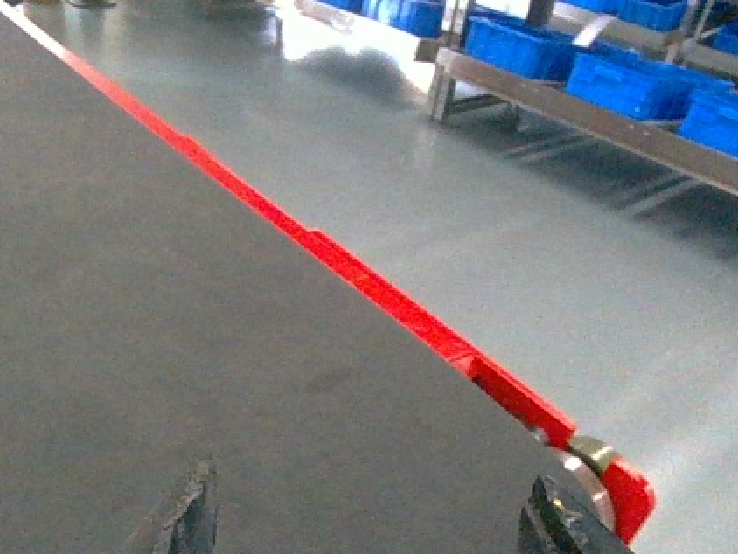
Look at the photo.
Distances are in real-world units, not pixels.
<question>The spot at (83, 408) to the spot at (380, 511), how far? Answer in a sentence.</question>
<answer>From the spot at (83, 408) to the spot at (380, 511) it is 8.4 inches.</answer>
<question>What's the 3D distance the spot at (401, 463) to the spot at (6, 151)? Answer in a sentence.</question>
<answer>The spot at (401, 463) and the spot at (6, 151) are 24.0 inches apart.</answer>
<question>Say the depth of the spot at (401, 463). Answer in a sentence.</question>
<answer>Relative to the camera, the spot at (401, 463) sits at a depth of 18.6 inches.</answer>
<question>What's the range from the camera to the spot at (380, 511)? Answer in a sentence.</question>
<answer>From where the picture was taken, the spot at (380, 511) is about 17.1 inches away.</answer>
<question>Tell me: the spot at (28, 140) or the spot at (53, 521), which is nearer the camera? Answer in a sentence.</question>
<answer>Of the spot at (28, 140) and the spot at (53, 521), the shallower in depth is the spot at (53, 521).</answer>
